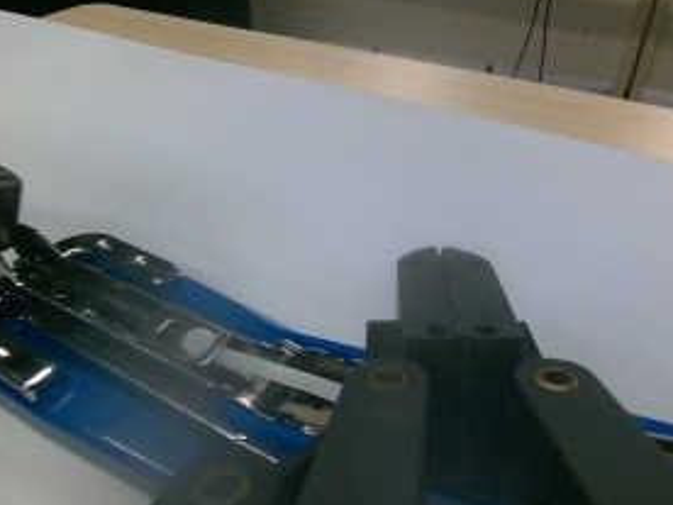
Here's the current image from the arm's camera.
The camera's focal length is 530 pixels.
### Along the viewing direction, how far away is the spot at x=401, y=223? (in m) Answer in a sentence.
The distance from the camera to the spot at x=401, y=223 is 0.205 meters.

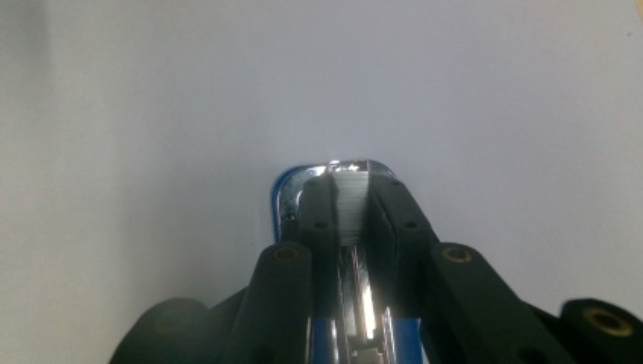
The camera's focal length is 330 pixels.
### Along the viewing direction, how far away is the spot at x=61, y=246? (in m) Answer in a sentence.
The distance from the camera to the spot at x=61, y=246 is 0.140 meters.

